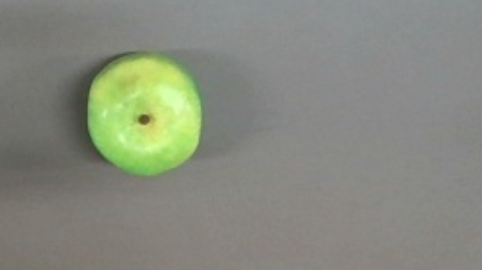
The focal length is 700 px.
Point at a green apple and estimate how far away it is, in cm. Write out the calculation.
Location: (142, 97)
Endpoints: (145, 52), (145, 174)
Size in pixels = 174 - 52 = 122 px
Actual size: about 7.7 cm
Distance from the camera = focal length * actual size / size in pixels = 700 * 7.7 / 122 = 44.2 cm
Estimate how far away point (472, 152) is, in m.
0.525
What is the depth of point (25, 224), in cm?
51.5
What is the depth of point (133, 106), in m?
0.431
